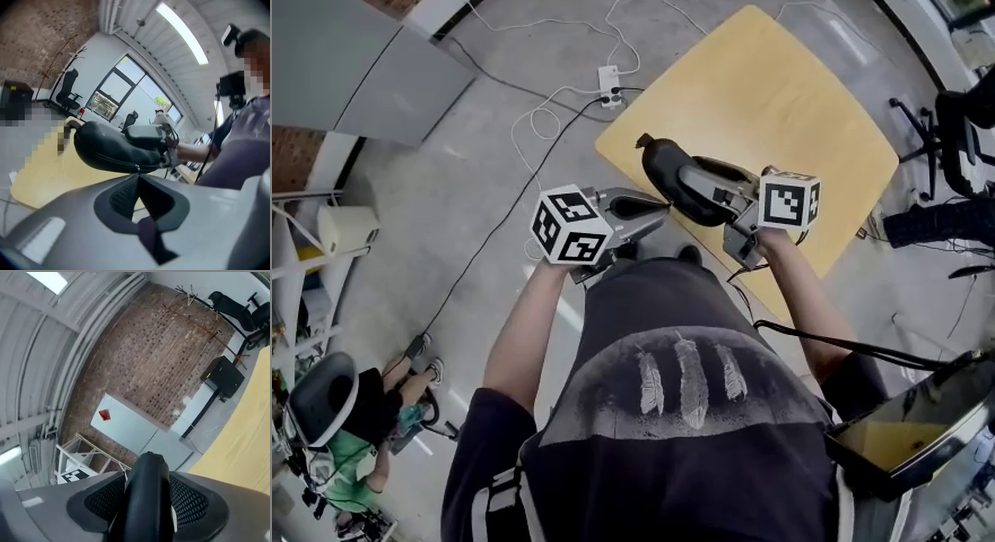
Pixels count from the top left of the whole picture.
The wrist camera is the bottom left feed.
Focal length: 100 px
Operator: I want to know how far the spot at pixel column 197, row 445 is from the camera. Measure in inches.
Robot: 47.5
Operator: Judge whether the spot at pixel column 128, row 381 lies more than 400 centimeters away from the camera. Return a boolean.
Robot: False
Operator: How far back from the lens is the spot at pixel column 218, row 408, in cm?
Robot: 124.1
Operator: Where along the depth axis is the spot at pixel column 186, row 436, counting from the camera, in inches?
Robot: 65.1
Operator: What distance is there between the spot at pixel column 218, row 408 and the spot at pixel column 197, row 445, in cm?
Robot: 67.9
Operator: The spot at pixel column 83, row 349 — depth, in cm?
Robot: 165.8
